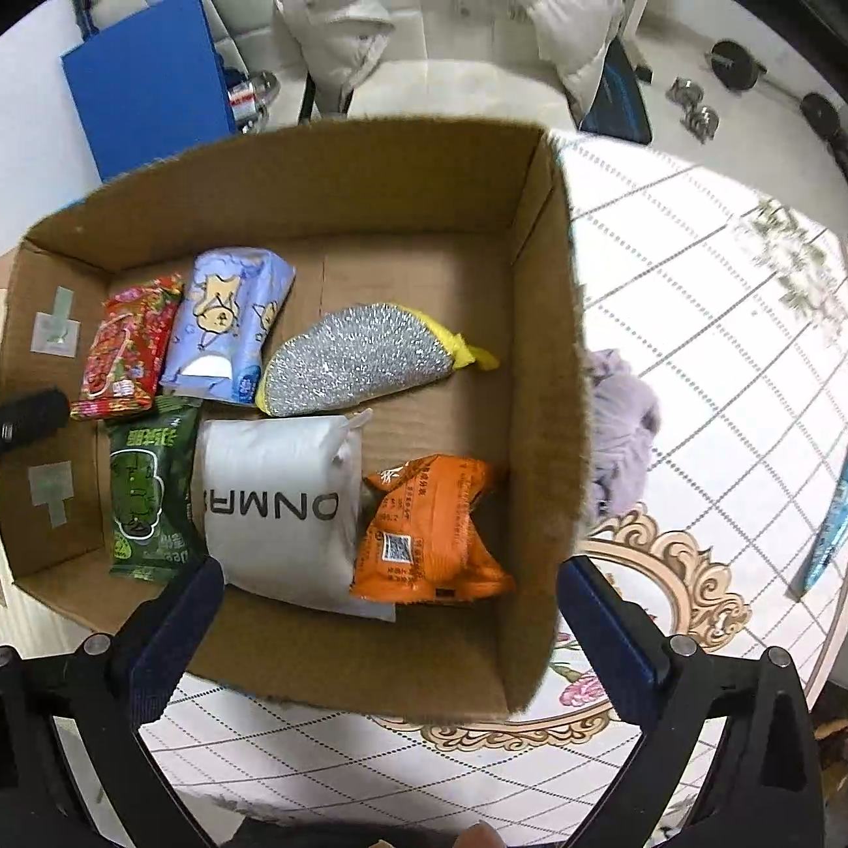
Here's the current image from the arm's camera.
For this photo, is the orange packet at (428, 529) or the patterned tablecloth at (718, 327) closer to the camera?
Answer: It's the orange packet.
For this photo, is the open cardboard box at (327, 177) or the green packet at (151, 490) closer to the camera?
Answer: It's the open cardboard box.
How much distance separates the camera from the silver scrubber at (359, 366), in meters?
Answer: Somewhere near 0.207 meters.
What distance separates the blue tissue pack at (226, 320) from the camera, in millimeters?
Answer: The camera is 223 millimeters from the blue tissue pack at (226, 320).
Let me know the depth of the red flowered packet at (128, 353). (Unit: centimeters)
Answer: The camera is 21.3 centimeters from the red flowered packet at (128, 353).
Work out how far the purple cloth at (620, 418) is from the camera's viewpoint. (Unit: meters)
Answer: Somewhere near 0.202 meters.
